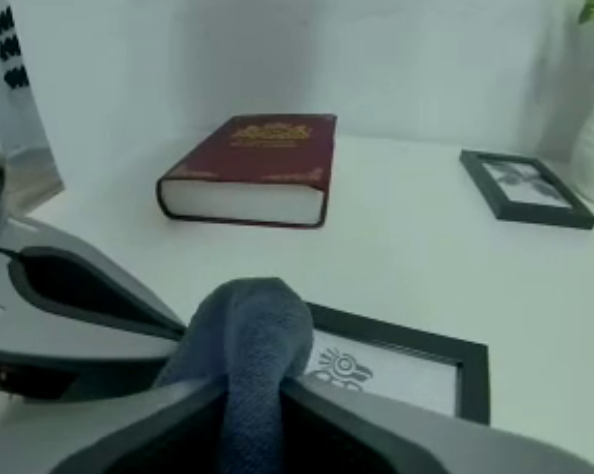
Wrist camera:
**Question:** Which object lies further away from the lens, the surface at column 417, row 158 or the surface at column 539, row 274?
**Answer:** I'd go with the surface at column 417, row 158.

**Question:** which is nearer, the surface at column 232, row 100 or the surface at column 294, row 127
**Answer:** The nearer one is the surface at column 294, row 127.

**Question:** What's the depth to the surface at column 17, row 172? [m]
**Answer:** Depth: 2.650 metres.

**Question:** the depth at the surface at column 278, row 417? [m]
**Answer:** Somewhere near 0.092 metres.

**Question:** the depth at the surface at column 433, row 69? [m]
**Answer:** That's 0.400 metres.

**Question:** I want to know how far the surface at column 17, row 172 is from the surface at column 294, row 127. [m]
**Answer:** Approximately 3.888 metres.

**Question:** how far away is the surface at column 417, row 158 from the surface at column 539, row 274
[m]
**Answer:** Approximately 0.229 metres.

